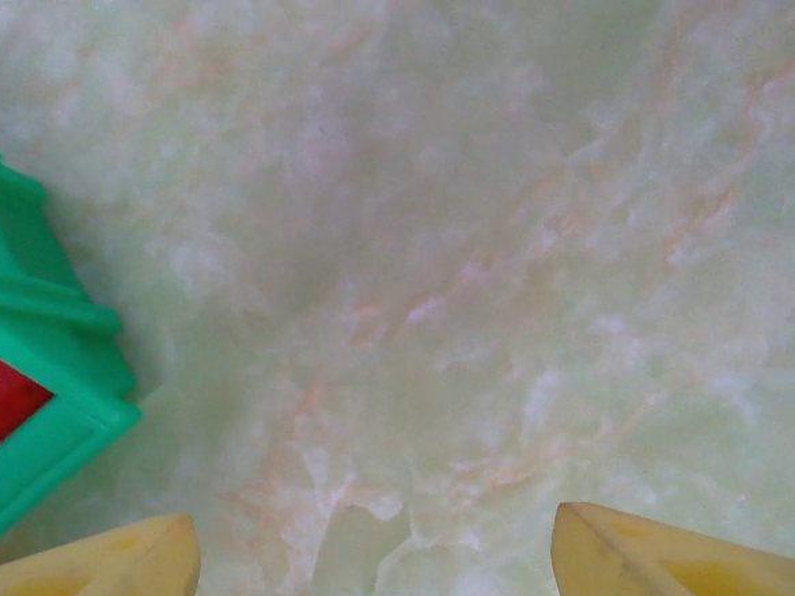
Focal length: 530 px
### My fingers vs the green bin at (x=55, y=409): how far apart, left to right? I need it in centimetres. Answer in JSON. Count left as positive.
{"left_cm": 12.1}

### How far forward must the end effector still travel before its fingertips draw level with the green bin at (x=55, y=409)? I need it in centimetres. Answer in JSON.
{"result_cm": 10.1}

